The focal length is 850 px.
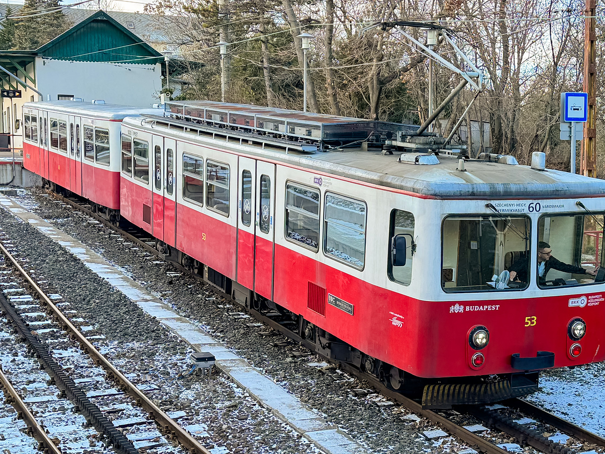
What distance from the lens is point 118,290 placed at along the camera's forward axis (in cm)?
1492

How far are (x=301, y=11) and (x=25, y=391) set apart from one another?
79.2 feet

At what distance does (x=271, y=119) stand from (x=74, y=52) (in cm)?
3283

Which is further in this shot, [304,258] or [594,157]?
[594,157]

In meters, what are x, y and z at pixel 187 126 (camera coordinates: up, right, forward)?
(1.77, -2.01, 15.09)

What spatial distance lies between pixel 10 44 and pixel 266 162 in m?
56.3

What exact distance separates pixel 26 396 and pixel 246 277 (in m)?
3.62

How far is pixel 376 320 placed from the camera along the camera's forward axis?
8.86 meters

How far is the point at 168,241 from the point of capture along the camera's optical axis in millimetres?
15817

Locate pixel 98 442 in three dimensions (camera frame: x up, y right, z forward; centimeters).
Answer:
(-214, -203, 854)

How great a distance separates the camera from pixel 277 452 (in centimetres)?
817

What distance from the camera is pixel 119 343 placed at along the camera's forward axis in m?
12.0

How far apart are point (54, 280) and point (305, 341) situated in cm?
635

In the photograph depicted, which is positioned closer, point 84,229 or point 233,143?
point 233,143

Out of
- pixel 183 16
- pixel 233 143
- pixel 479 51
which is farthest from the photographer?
pixel 183 16

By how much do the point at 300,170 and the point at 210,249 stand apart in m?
3.63

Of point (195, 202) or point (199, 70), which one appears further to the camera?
point (199, 70)

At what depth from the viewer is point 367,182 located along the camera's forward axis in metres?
8.96

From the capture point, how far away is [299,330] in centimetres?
1162

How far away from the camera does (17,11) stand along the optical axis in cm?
7398

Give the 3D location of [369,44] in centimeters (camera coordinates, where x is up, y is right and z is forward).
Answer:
(625, 231, 2895)

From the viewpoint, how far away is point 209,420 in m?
9.09

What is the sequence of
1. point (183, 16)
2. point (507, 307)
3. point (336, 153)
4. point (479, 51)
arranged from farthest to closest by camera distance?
point (183, 16) → point (479, 51) → point (336, 153) → point (507, 307)
